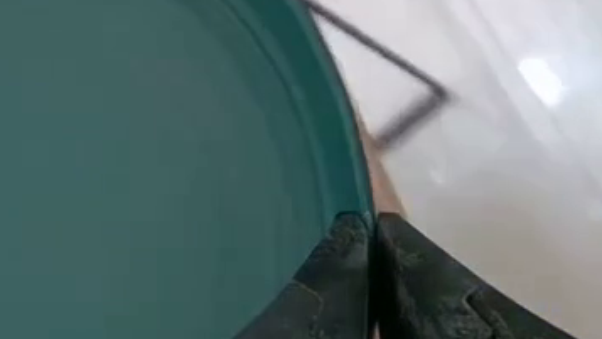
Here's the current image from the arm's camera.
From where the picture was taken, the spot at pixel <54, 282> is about 6 inches away.
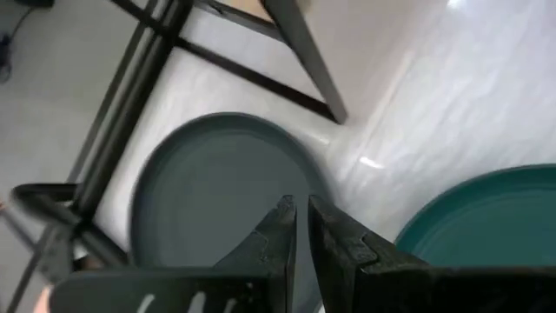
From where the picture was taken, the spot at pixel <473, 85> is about 8 inches away.
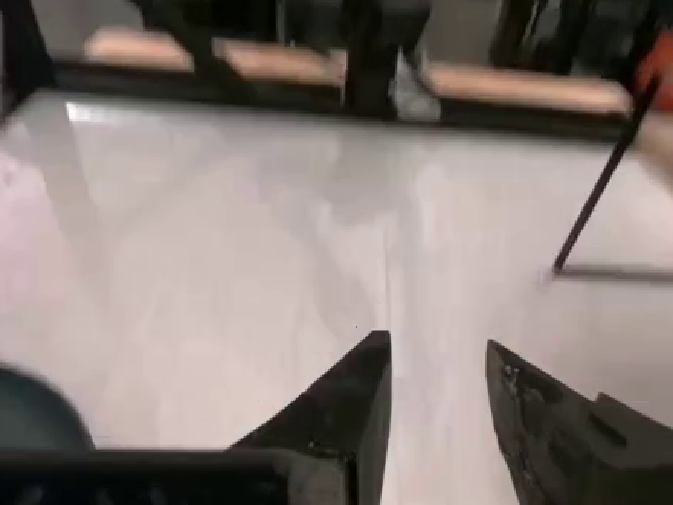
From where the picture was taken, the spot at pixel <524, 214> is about 18 inches away.
